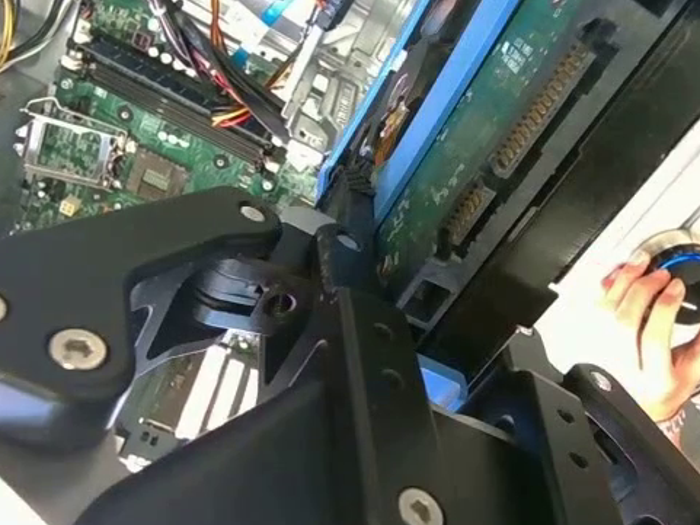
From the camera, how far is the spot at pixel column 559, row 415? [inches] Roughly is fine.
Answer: around 4 in
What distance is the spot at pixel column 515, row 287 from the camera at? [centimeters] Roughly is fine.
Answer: around 11 cm
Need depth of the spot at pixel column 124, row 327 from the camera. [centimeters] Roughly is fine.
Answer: around 7 cm
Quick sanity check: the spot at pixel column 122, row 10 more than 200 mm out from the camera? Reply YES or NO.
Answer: YES
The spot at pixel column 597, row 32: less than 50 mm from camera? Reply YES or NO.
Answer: NO
